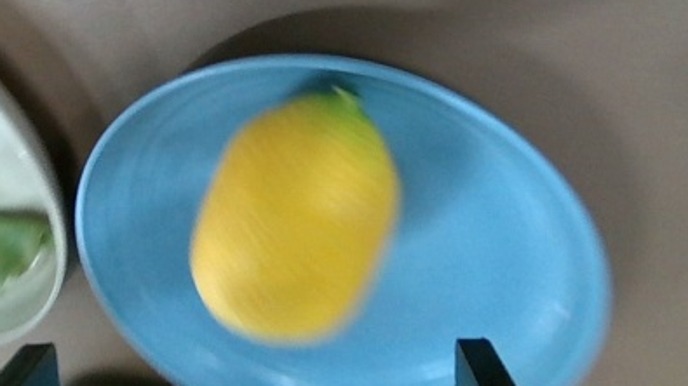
Taking its longest dimension, the lemon measures about 8.3 cm.
Along the camera's viewing axis, the blue plate is 25.7 cm out.
From the image, the width of the lemon is estimated at 5.8 cm.
The blue plate located at column 509, row 279 and the lemon located at column 296, row 216 are 10.7 cm apart.
